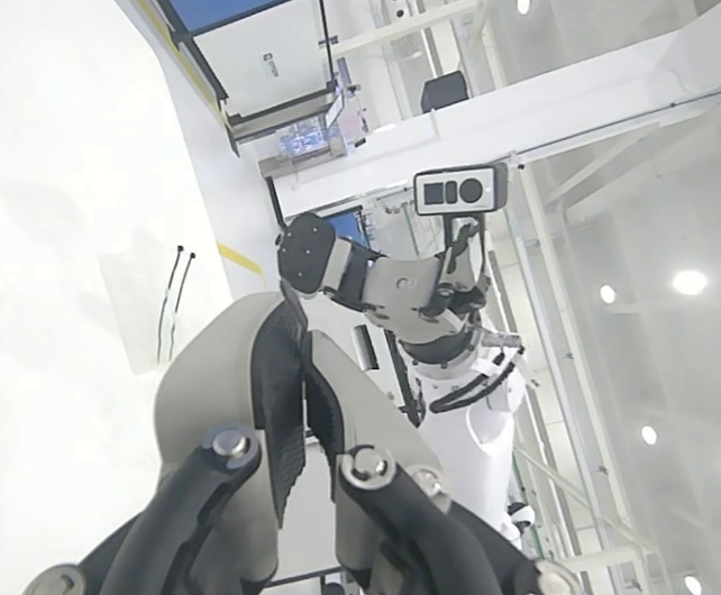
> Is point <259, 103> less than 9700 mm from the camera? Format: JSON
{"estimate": true}
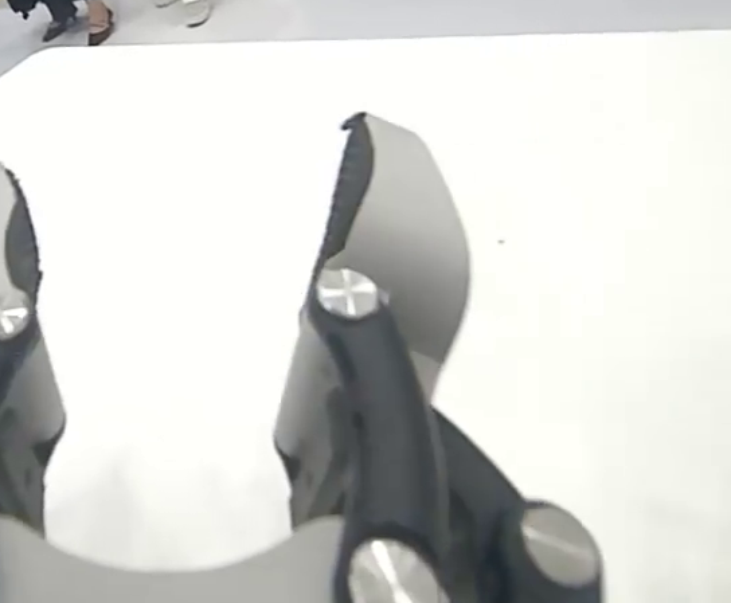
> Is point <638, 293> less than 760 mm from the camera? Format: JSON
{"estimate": true}
